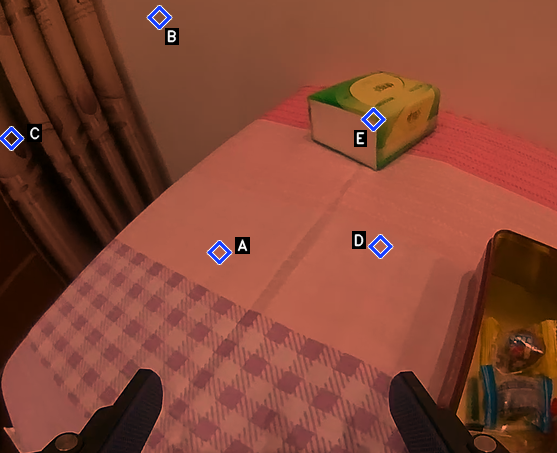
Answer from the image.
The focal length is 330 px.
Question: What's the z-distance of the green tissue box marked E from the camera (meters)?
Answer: That's 0.298 metres.

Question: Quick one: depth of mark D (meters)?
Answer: It's about 0.254 metres away.

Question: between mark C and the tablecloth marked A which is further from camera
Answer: I'd go with mark C.

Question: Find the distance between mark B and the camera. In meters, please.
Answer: Around 0.583 metres.

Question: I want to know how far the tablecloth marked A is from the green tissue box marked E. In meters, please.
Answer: About 0.188 metres apart.

